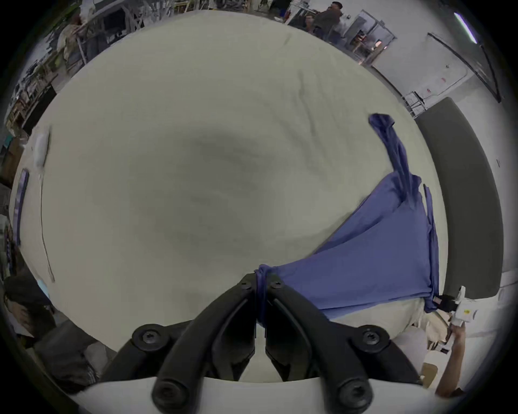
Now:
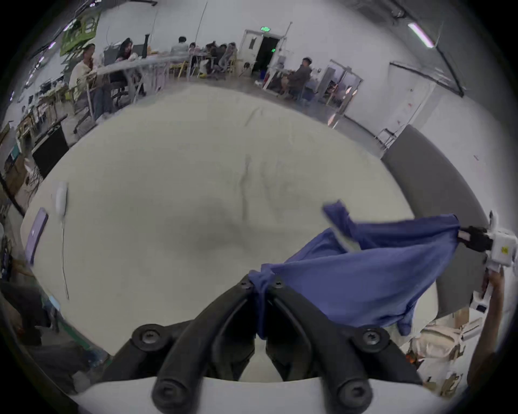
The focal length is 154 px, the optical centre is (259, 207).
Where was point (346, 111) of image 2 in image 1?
[374, 63]
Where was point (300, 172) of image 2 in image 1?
[356, 101]
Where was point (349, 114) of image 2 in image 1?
[377, 67]
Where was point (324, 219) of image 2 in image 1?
[384, 159]
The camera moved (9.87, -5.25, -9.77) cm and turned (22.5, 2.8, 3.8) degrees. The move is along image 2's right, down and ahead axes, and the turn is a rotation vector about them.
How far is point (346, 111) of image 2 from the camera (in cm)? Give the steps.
Match in image 1: (374, 63)
Lens distortion: too large to triangulate
Estimated depth ≈ 531.3 cm
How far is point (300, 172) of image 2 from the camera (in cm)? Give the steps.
Match in image 1: (356, 101)
Lens distortion: too large to triangulate
Estimated depth ≈ 51.9 cm
